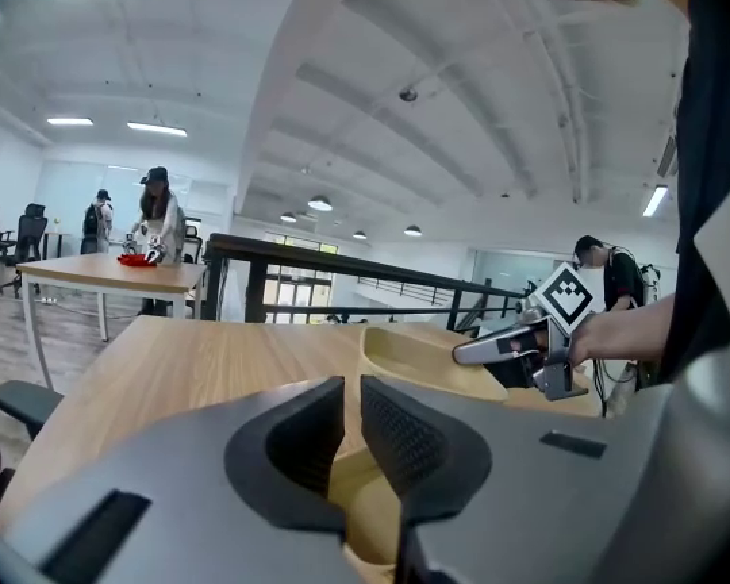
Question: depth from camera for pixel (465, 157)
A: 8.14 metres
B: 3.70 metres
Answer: B

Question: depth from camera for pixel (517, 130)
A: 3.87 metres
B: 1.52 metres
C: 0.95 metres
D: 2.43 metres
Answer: D

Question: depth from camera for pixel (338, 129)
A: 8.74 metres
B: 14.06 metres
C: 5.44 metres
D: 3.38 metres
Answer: D

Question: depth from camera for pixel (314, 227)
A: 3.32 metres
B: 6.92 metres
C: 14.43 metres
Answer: B

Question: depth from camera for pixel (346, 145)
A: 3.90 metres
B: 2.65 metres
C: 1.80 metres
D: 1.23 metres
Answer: A

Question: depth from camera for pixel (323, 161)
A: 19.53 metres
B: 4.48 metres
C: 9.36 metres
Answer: B

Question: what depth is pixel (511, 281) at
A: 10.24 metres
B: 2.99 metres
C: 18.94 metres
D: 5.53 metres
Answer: D

